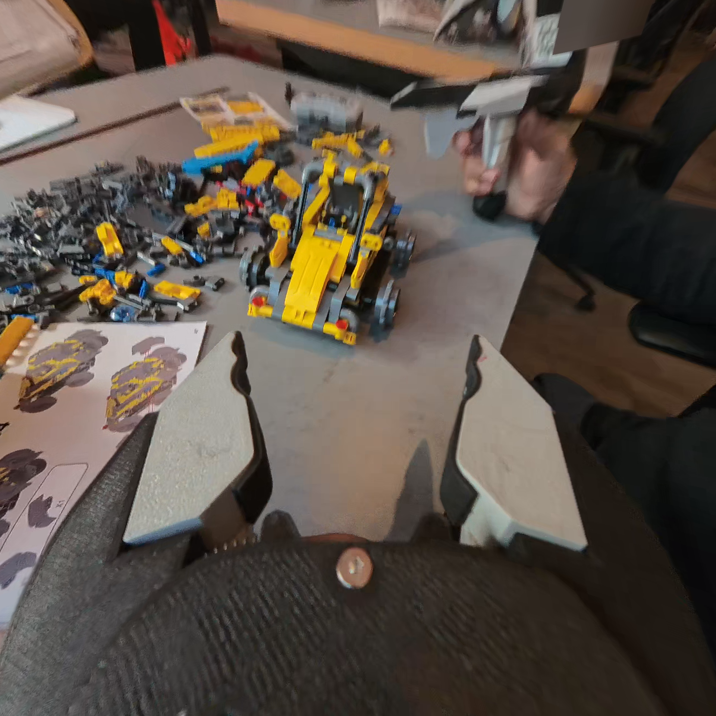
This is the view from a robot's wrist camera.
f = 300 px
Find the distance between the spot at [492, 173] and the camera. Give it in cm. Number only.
31.0
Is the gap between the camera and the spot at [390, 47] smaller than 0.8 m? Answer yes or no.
Yes
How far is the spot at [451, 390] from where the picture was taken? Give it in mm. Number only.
226
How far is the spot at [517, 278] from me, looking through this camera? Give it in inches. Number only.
12.1
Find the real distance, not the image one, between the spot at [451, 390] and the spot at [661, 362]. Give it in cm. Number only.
144.6
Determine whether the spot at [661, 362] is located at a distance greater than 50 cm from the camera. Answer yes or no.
Yes
